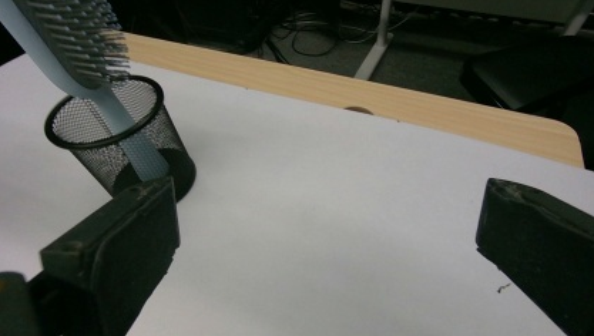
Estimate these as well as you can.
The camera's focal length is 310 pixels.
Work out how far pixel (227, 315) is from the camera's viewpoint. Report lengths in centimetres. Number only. 23.2
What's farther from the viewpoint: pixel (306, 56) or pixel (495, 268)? pixel (306, 56)
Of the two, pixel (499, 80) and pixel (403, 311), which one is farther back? pixel (499, 80)
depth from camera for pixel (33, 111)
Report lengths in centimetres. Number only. 40.6
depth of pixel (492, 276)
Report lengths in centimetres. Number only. 23.8
